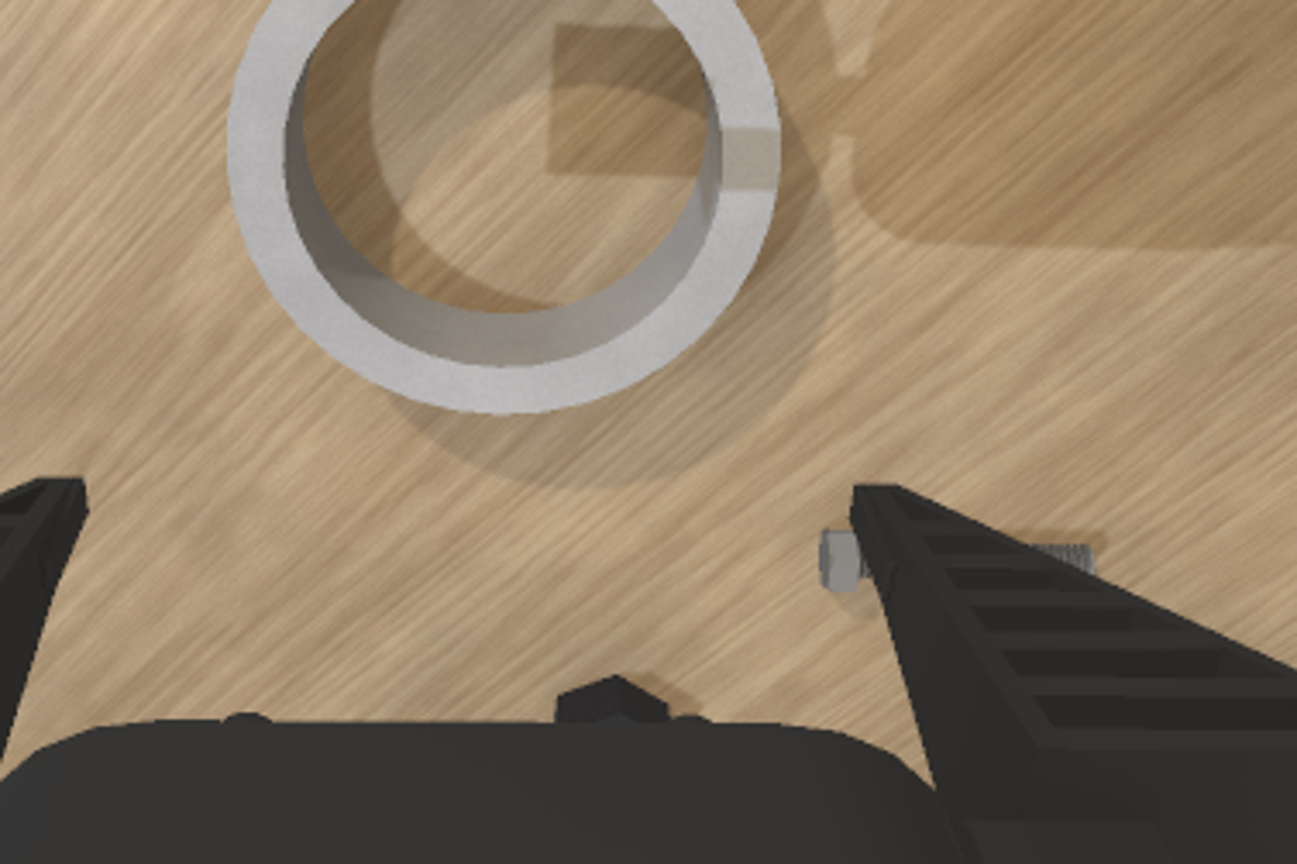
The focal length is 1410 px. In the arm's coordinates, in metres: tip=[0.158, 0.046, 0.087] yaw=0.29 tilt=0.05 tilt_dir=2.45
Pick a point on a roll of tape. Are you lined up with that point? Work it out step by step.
Roll of tape: pixel (476, 342)
Going straight down, the gripper lands at: (491, 192)
Error right in the picture: about -0.002 m
Error up in the picture: about -0.025 m
Picture right, in the arm's axes = (cos(yaw), sin(yaw)) = (cos(0.29), sin(0.29)) = (0.958, 0.286)
Picture up, in the arm's axes = (-sin(yaw), cos(yaw)) = (-0.286, 0.958)
Move = error right * picture right + error up * picture up = -0.002 * (0.958, 0.286) + (-0.025) * (-0.286, 0.958) = (0.005, -0.025) m
Target = tip + move = (0.158, 0.046) + (0.005, -0.025) = (0.163, 0.021) m
Length of the move = sqrt(0.005^2 + (-0.025)^2) = 0.025 m
Lined up (within 0.02 m)? 0.025 >= 0.02, so no
